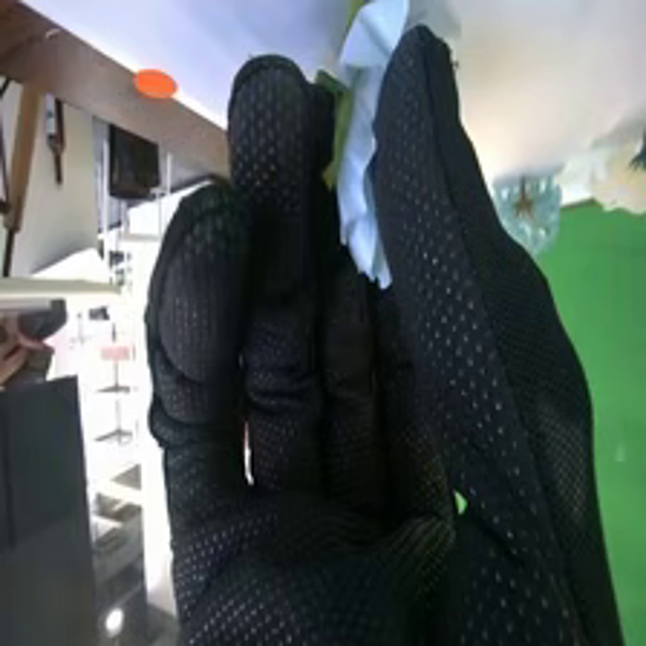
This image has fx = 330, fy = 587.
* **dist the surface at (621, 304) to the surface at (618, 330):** 4.6 centimetres.
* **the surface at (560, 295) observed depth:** 106.9 centimetres.
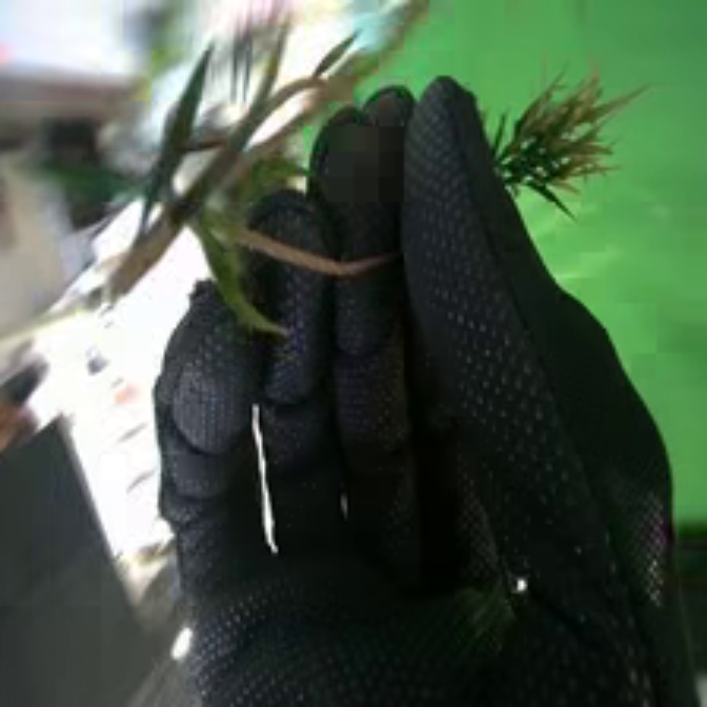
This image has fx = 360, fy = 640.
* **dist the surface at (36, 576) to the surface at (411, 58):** 124.8 centimetres.
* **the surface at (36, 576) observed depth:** 69.1 centimetres.
